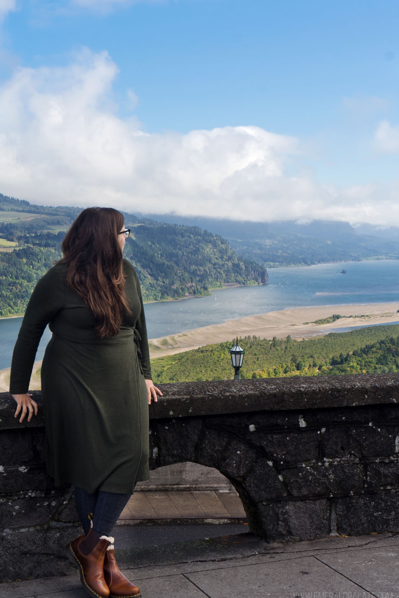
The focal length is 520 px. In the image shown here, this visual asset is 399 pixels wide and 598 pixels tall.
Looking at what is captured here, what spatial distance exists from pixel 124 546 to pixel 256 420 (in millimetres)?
4125

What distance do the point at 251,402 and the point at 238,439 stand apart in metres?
0.22

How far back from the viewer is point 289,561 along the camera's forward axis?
263cm

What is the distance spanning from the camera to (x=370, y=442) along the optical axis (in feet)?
9.55

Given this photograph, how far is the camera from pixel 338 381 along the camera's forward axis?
297cm

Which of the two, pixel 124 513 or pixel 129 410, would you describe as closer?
pixel 129 410

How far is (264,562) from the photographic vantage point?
2.63 meters

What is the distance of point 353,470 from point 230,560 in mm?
834

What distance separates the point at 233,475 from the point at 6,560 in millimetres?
1180

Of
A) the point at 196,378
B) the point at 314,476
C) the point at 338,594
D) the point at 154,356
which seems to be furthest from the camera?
the point at 154,356

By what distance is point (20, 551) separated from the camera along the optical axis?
2.50m

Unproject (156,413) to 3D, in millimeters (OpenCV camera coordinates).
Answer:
(-219, 578, 2636)

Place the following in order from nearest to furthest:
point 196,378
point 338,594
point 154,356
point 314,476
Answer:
point 338,594 < point 314,476 < point 196,378 < point 154,356

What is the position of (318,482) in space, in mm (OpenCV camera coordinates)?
(659, 1017, 2878)

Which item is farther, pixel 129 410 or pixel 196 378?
pixel 196 378

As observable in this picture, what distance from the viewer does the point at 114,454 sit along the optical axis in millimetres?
2294

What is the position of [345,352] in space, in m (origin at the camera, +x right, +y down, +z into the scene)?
(15.66, 5.80, 56.06)

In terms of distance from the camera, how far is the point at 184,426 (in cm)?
271

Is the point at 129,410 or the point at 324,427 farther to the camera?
the point at 324,427

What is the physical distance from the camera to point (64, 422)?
90.6 inches

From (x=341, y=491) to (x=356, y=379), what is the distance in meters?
0.63

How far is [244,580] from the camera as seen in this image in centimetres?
240

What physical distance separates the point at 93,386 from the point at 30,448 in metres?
0.56
